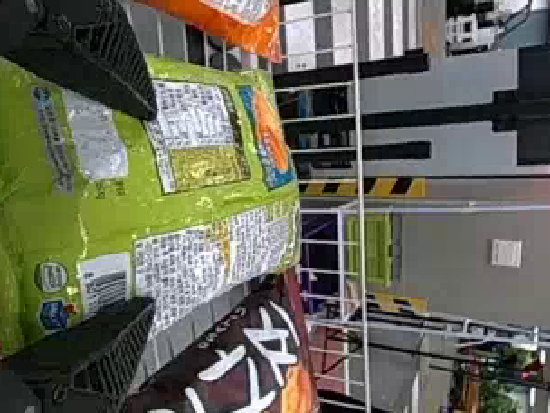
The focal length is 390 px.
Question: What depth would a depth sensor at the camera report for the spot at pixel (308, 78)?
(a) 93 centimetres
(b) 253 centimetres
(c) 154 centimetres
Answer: c

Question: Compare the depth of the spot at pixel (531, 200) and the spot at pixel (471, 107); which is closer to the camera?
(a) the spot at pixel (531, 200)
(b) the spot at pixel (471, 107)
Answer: b

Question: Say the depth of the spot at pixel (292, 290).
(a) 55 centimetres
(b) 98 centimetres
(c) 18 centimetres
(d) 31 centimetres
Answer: d

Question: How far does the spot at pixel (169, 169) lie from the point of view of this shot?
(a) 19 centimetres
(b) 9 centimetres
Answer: a

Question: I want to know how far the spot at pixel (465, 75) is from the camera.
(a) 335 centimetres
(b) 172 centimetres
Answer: b

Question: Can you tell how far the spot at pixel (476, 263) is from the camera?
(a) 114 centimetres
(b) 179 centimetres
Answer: b

